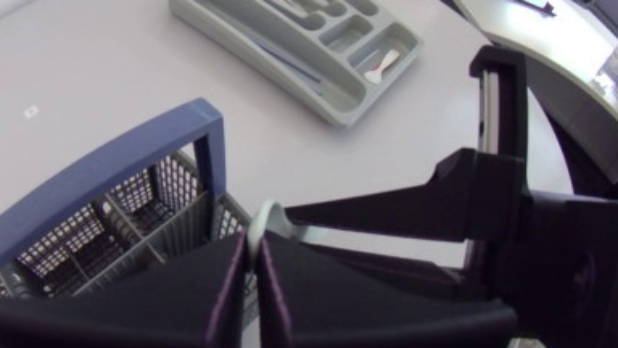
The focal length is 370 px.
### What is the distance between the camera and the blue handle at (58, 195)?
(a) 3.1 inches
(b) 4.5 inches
(b) 4.5 inches

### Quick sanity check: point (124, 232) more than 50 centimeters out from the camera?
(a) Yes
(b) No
(b) No

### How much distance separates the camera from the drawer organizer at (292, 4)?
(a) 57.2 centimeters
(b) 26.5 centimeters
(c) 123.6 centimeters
(a) 57.2 centimeters

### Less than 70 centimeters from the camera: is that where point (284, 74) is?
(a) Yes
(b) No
(a) Yes

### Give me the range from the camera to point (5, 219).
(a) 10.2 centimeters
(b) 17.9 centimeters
(a) 10.2 centimeters

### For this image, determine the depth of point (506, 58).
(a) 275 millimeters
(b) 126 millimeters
(b) 126 millimeters

